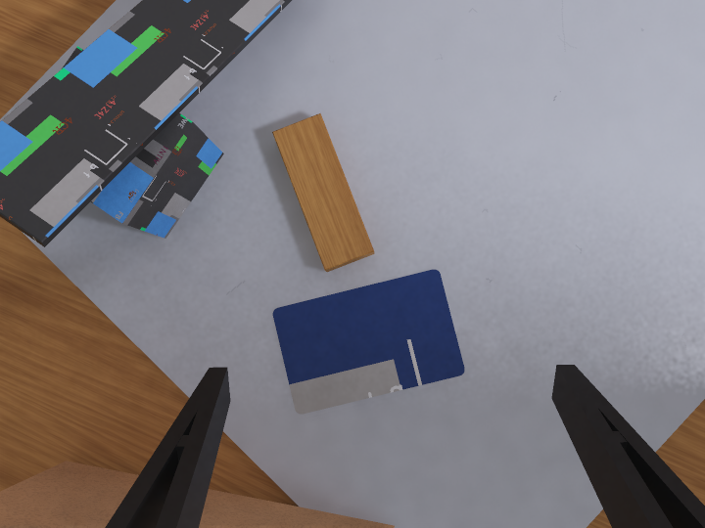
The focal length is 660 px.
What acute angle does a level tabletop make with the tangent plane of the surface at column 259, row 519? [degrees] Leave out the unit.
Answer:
90
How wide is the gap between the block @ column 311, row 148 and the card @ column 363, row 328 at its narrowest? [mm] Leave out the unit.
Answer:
11
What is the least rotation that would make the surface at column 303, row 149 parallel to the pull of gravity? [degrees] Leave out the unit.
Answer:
90
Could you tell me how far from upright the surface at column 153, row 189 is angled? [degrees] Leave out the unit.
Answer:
1
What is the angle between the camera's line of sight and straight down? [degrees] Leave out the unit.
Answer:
5
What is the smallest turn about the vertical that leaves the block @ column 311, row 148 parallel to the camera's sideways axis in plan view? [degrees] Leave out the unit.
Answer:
69
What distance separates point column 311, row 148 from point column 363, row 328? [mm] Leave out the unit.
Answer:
92
